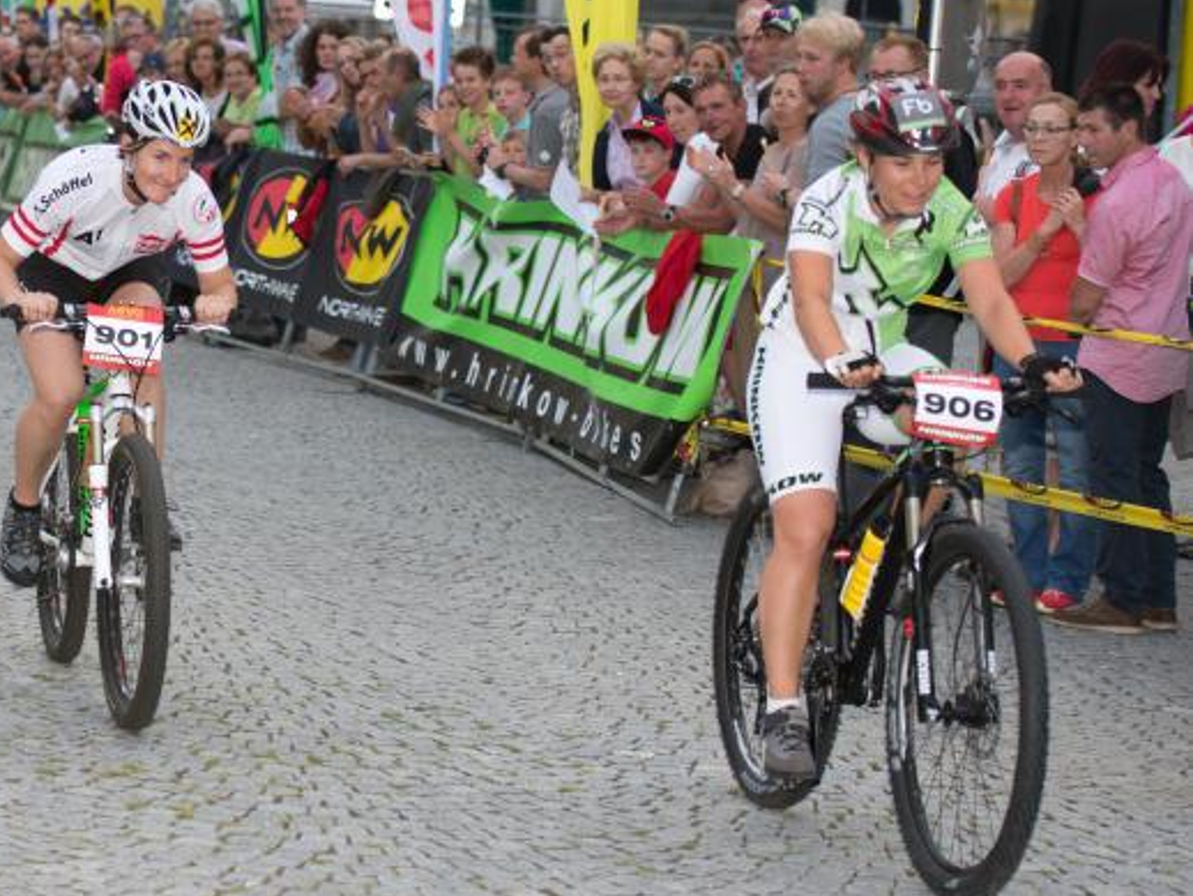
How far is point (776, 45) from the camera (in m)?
12.695
